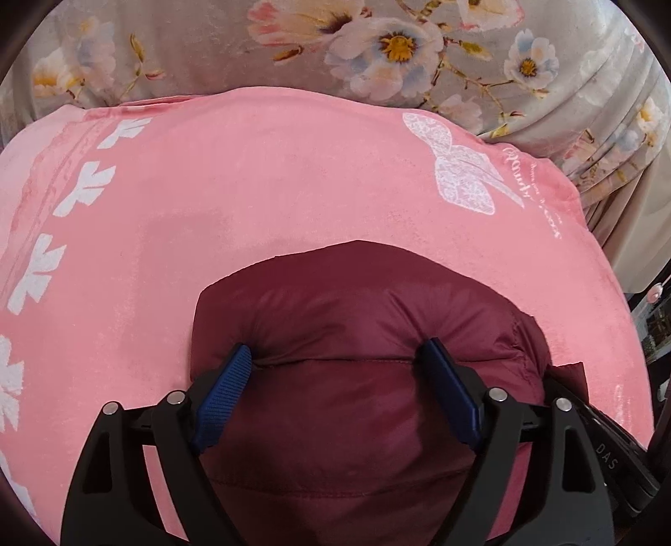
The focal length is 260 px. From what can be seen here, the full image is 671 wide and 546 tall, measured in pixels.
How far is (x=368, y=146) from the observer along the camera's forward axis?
0.341 m

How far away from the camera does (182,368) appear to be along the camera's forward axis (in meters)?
0.155

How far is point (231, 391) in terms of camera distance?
0.089m

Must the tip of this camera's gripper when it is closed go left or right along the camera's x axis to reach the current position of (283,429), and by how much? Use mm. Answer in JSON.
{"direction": "left", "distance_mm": 22}

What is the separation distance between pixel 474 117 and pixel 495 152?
3.77 inches

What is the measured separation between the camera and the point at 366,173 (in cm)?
30.9

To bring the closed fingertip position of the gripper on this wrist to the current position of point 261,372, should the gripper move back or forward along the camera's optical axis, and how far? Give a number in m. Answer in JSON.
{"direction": "back", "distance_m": 0.020}

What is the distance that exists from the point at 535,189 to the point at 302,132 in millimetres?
549

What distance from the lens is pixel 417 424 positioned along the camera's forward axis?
3.62 inches

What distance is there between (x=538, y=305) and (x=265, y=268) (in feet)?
1.023

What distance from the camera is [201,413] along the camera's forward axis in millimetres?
66

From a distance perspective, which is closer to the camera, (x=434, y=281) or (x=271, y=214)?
(x=434, y=281)

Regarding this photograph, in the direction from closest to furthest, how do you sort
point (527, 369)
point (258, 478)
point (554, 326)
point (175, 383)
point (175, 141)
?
point (258, 478) < point (527, 369) < point (175, 383) < point (554, 326) < point (175, 141)

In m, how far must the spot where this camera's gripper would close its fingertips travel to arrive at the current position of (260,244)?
0.138

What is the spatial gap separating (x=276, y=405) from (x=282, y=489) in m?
0.041

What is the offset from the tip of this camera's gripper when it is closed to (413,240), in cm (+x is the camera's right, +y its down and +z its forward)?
(8.3, -6.8, 13.2)

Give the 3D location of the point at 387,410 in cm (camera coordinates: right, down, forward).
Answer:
(2.1, 5.7, 9.4)

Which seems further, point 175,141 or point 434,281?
point 175,141

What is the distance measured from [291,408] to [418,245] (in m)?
0.212

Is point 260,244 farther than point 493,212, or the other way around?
point 493,212

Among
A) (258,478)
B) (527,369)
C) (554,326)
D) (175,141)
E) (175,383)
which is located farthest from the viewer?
(175,141)

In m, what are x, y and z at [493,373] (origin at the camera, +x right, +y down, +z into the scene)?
(0.083, 0.053, 0.109)

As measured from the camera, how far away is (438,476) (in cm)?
8.0

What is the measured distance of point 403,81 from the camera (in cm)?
39.6

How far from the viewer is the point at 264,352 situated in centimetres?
11.3

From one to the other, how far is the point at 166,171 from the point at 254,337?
0.286m

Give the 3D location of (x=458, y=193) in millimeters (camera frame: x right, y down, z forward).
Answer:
(179, -115, 334)
